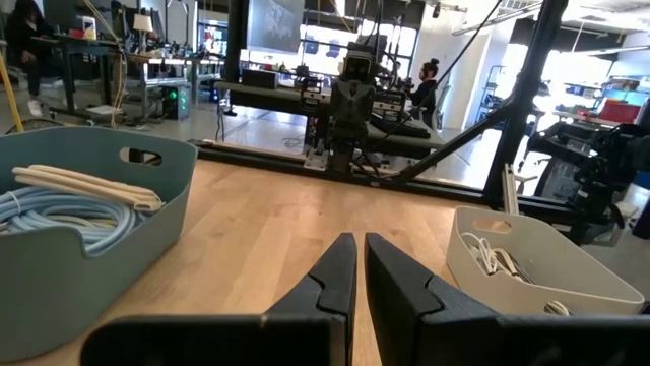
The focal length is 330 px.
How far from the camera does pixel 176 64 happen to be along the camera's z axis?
386.7 cm

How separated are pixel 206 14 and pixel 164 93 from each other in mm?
1194

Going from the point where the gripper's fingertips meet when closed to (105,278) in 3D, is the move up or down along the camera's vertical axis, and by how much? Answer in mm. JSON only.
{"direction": "down", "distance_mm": 60}

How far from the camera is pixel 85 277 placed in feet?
0.836

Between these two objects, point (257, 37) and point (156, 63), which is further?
point (156, 63)

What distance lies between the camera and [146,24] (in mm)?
3491

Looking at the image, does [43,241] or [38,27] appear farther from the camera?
[38,27]

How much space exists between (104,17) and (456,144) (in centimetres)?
406.8

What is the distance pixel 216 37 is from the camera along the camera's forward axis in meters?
4.292

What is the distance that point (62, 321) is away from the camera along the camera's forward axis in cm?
25.2

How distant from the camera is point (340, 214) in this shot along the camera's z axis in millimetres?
577

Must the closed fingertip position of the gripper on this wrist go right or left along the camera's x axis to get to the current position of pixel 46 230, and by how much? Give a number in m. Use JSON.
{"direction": "left", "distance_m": 0.193}

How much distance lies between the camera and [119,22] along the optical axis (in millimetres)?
3417

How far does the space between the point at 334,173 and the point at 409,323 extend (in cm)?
69.4

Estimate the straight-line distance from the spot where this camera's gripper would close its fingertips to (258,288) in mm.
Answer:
284

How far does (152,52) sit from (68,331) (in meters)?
4.030

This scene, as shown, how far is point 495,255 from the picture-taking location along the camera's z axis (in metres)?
0.465

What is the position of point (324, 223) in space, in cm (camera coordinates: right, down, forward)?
(-0.5, 6.0, 53.4)

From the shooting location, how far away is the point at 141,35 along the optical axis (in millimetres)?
3488

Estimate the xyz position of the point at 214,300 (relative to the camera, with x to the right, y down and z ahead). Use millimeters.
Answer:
(-115, 116, 335)

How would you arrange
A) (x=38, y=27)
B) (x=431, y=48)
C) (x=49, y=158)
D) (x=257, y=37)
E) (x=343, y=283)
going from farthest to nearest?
(x=431, y=48) → (x=38, y=27) → (x=257, y=37) → (x=49, y=158) → (x=343, y=283)

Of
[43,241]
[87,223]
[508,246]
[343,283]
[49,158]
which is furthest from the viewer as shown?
[508,246]

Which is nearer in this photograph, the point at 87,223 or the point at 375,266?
the point at 375,266

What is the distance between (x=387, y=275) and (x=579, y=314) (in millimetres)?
347

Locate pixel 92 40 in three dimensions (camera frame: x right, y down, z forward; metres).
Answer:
(-2.361, -1.469, 3.268)

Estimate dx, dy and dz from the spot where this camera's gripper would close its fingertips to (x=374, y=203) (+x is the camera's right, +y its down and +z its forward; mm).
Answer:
(81, 15, 539)

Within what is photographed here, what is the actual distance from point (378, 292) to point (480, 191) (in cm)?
80.9
